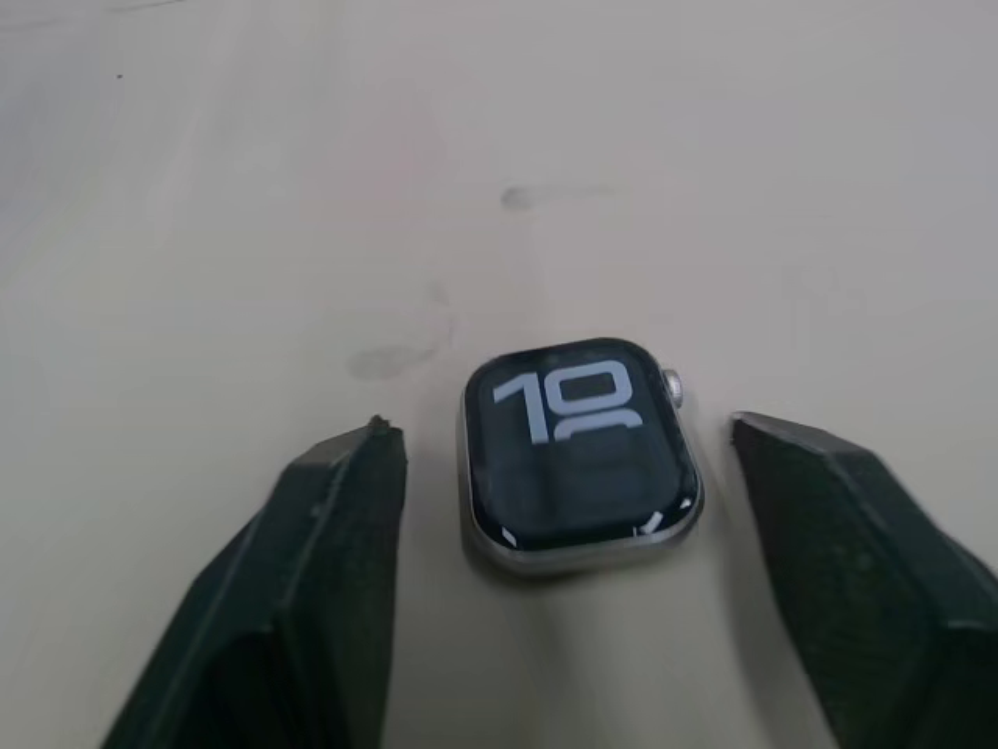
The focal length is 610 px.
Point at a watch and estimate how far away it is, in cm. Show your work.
Position in the image: (580, 476)
Endpoints: (460, 478), (683, 435)
Span in pixels = √((683 - 460)² + (478 - 435)²) = 227 px
True span ≈ 3.4 cm
Distance = focal length · true span / span in pixels = 610 · 3.4 / 227 = 9.1 cm
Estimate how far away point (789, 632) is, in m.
0.080
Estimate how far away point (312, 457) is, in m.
0.085
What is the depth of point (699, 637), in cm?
8.2
